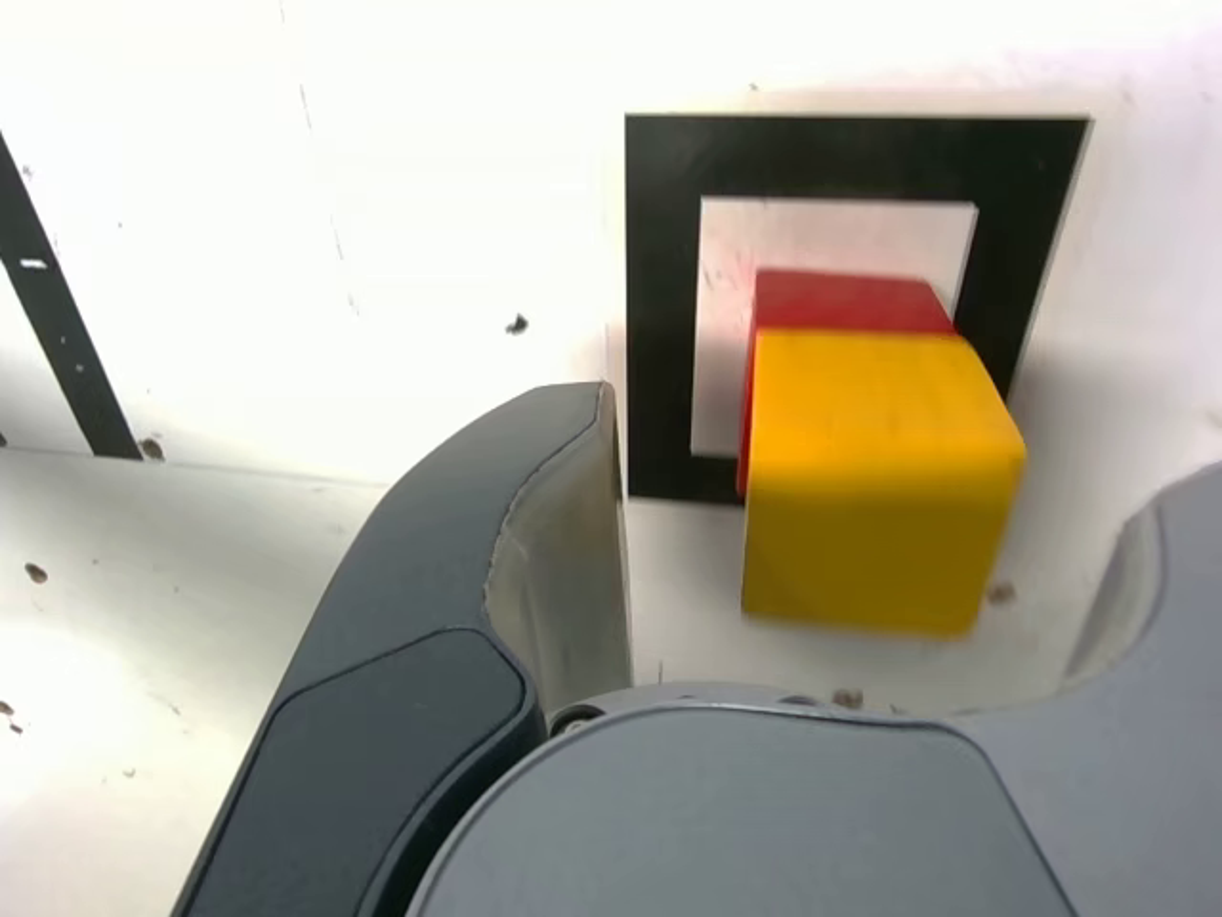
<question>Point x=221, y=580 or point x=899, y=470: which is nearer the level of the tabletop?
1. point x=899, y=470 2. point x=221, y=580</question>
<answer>2</answer>
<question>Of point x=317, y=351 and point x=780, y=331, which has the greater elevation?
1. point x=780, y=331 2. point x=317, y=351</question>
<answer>1</answer>
